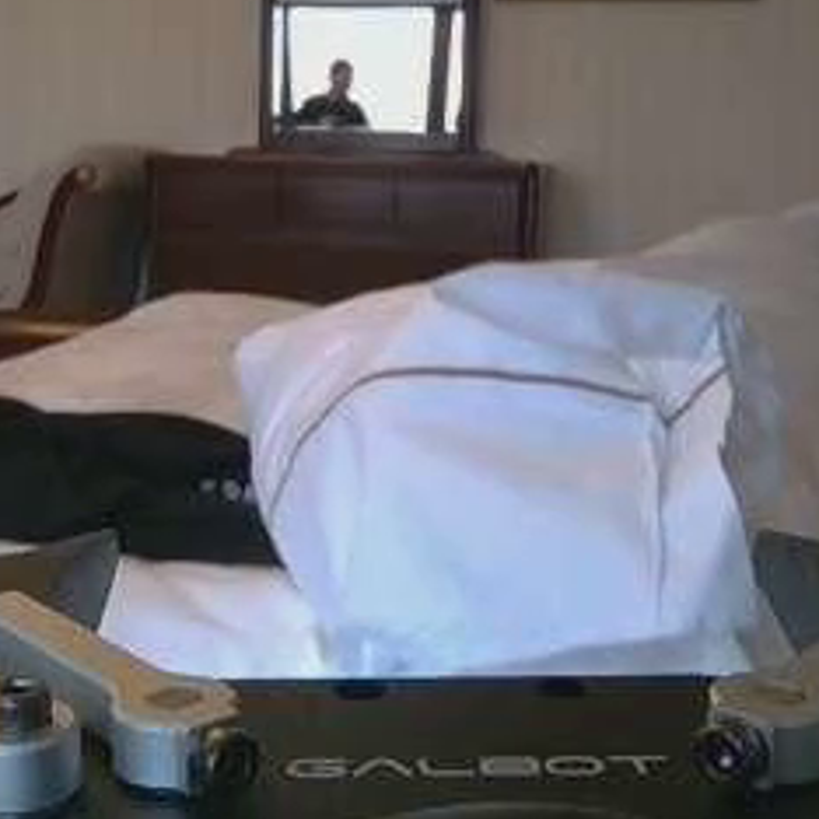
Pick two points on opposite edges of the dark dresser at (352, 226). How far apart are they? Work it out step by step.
True span ≈ 114.1 cm
Opposite edges: (148, 223), (540, 229)
Apparent span = √((540 − 148)² + (229 − 223)²) = 392 px
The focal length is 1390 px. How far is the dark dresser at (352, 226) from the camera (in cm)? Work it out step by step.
Depth = focal length × true span ÷ apparent span = 1390 × 114.1 ÷ 392 = 404.6 cm
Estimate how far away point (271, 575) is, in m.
0.920
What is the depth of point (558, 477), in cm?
64.4
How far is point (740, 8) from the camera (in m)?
4.144
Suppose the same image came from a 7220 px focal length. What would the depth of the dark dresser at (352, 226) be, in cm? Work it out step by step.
Depth = focal length × true span ÷ apparent span = 7220 × 114.1 ÷ 392 = 2101.5 cm
